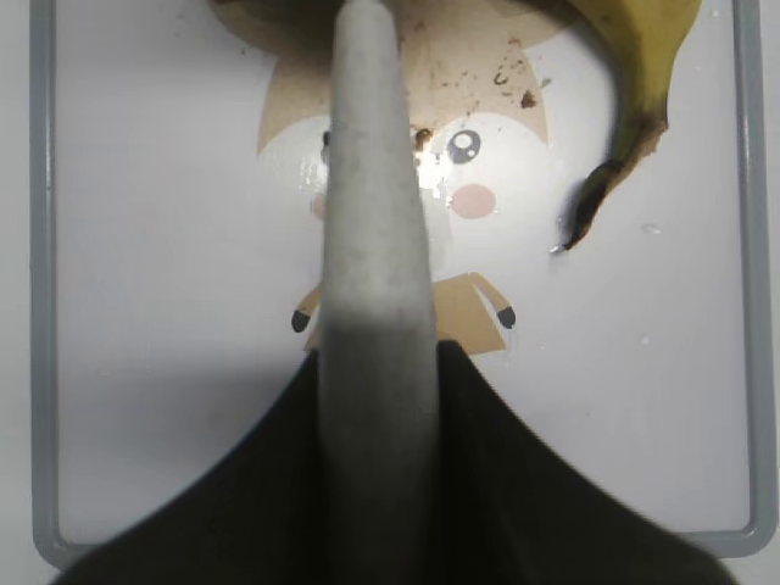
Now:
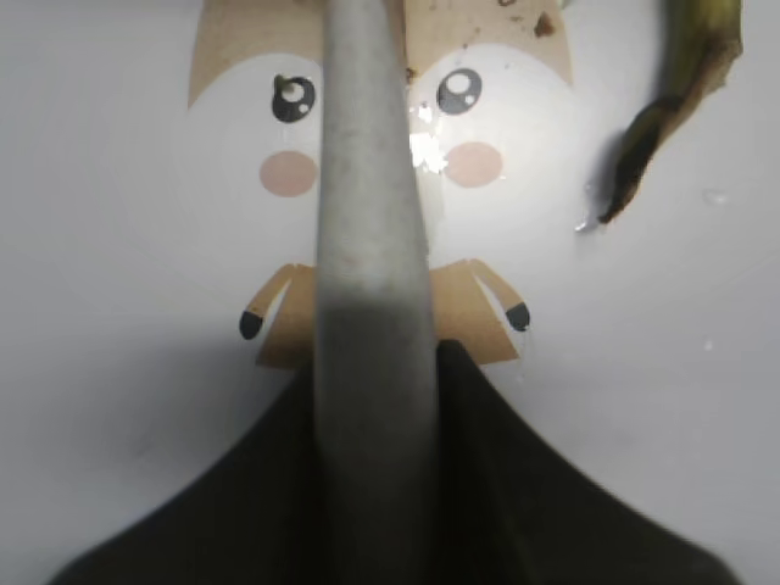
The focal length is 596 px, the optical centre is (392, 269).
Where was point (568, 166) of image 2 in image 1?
[544, 205]
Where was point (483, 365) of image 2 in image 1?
[478, 355]
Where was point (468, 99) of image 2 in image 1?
[470, 152]
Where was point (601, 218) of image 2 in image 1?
[565, 246]
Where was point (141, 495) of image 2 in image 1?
[211, 454]
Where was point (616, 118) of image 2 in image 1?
[579, 171]
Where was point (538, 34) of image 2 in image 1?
[523, 106]
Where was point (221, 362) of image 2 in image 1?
[277, 350]
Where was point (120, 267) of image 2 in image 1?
[199, 275]
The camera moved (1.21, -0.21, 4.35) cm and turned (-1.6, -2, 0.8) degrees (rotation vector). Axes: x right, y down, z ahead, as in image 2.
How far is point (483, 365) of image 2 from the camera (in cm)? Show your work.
Match in image 1: (478, 355)
Lens distortion: small
Without the rotation = (478, 355) rotated by (1.6, 2, -0.8) degrees = (500, 337)
Parallax in y = 337 - 365 = -28 px
Pixels from centre = 337 - 269 = 68 px
Depth = (focal length · move down - pixels from centre · move ahead) / parallax = (596 · (-0.21) - 68 · 4.35) / (-28) = (-125.16 - 295.8) / (-28) = -420.96 / (-28) = 15.0 cm
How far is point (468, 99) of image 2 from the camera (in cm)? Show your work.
Match in image 1: (470, 152)
Lens distortion: small
Without the rotation = (470, 152) rotated by (1.6, 2, -0.8) degrees = (490, 133)
Parallax in y = 133 - 99 = 34 px
Pixels from centre = 133 - 269 = -136 px
Depth = (focal length · move down - pixels from centre · move ahead) / parallax = (596 · (-0.21) - (-136) · 4.35) / 34 = (-125.16 - (-591.6)) / 34 = 466.44 / 34 = 13.7 cm
